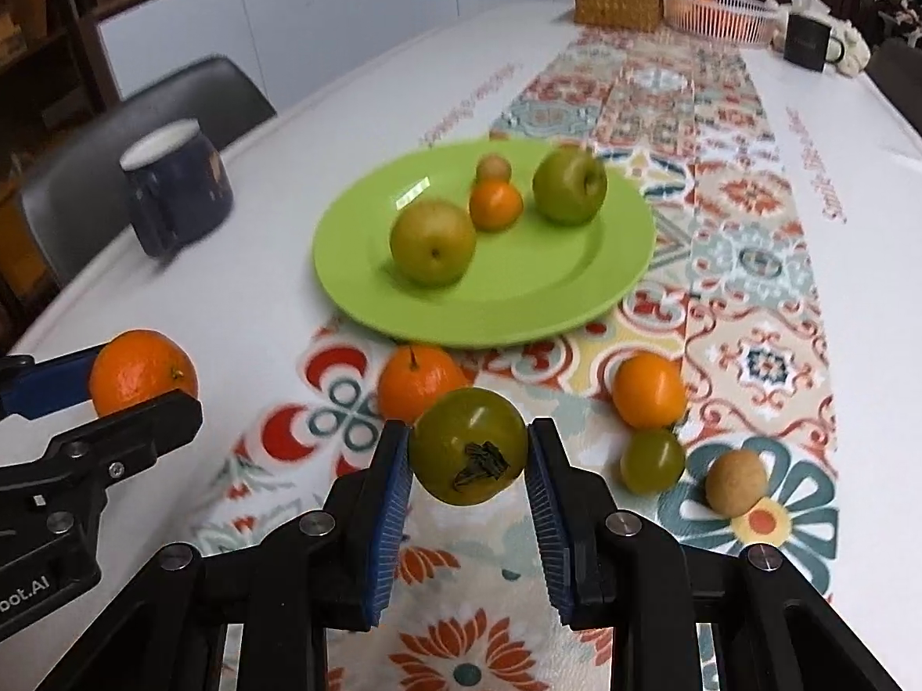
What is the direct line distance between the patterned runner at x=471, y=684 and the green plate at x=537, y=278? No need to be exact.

~0.22m

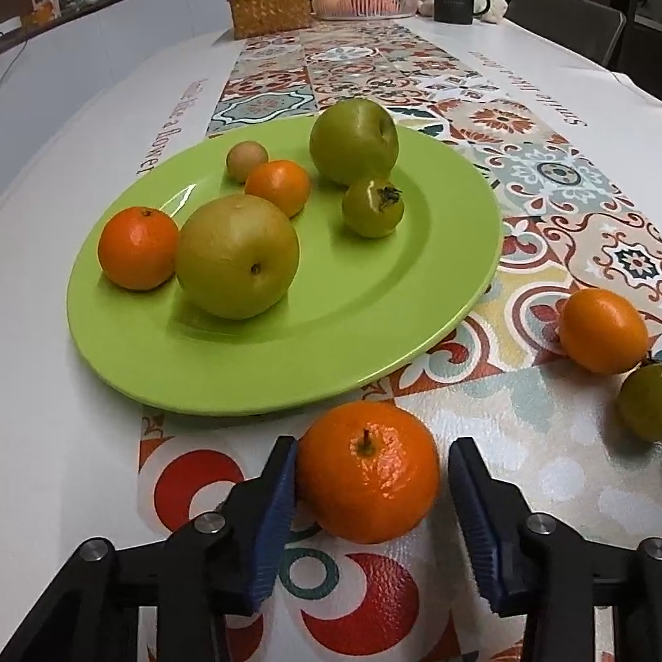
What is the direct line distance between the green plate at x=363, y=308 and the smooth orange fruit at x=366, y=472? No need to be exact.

~0.08m

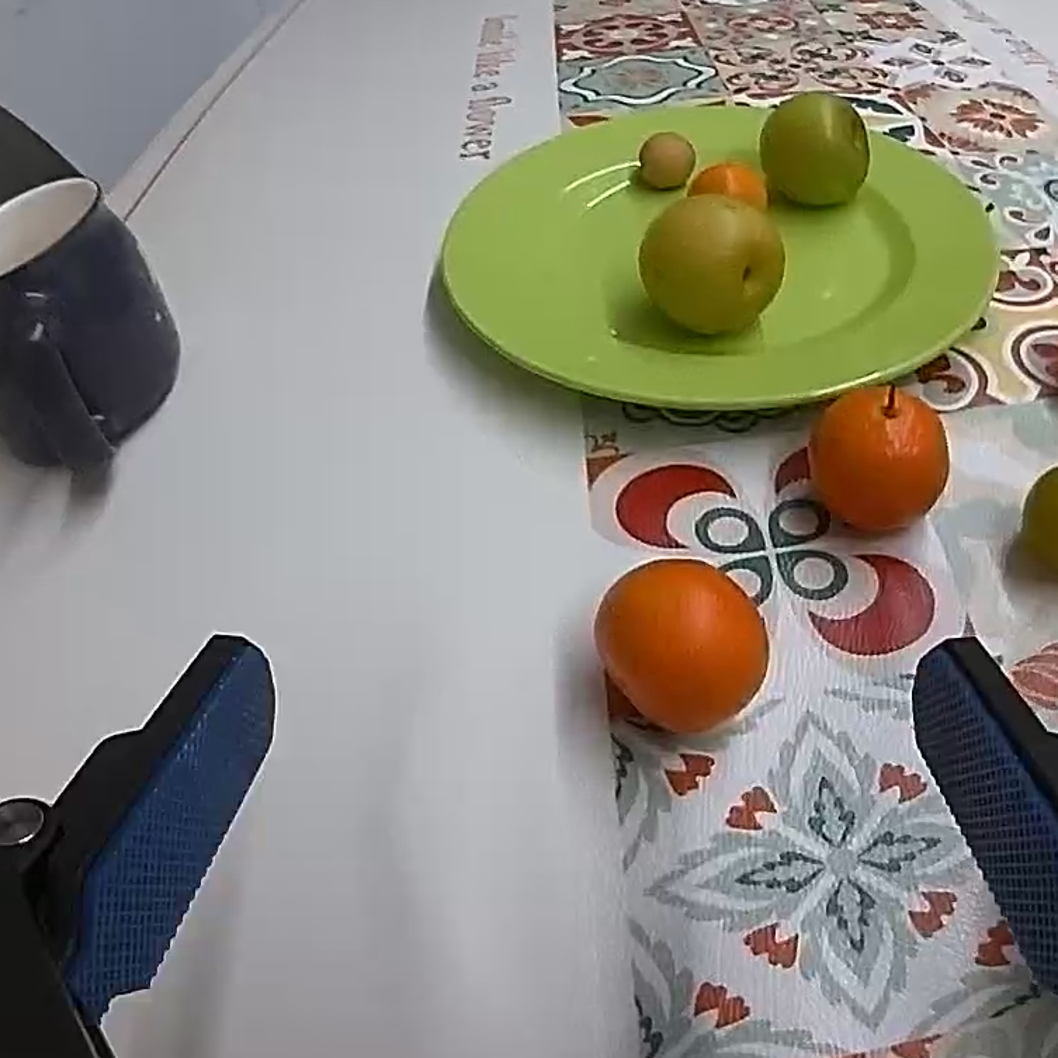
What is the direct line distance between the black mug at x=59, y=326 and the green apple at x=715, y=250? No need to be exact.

~0.23m

